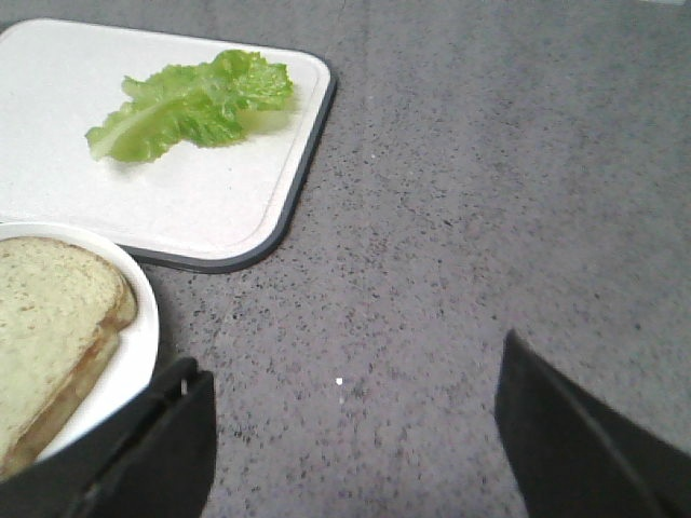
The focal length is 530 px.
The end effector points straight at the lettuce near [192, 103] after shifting 0.12 m to the left and 0.03 m up.
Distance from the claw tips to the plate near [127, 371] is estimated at 0.20 m.
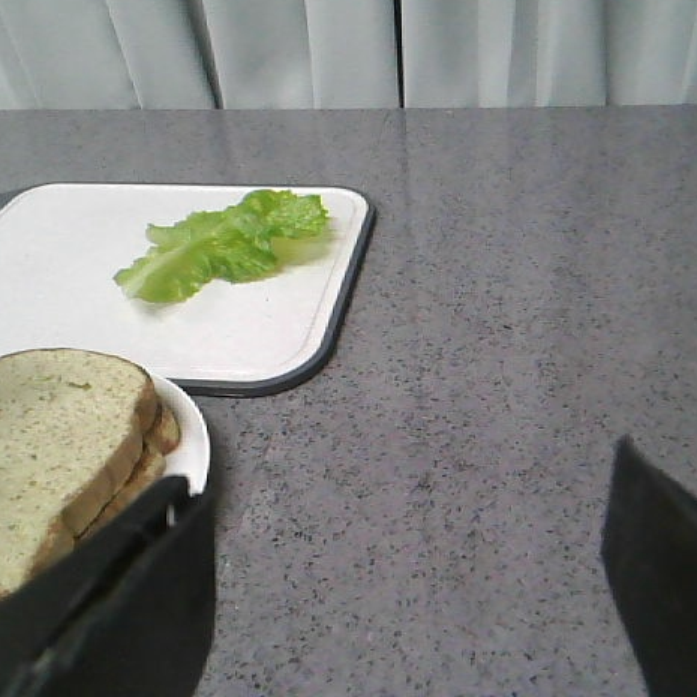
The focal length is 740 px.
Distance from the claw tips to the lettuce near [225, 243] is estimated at 0.42 m.
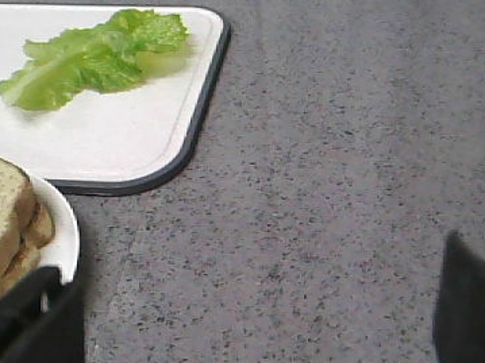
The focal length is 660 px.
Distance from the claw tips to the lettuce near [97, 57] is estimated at 0.42 m.
